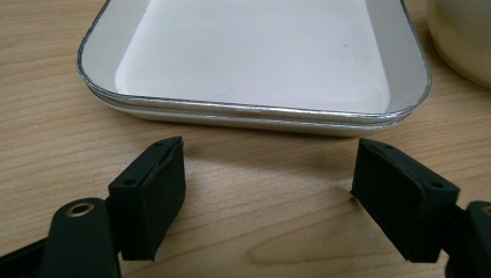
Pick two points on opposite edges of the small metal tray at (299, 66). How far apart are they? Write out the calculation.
Physical span ≈ 14.7 cm
Opposite edges: (78, 67), (427, 67)
Span in pixels = 427 - 78 = 349 px
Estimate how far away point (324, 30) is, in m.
0.148
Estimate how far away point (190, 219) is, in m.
0.099
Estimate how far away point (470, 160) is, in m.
0.115
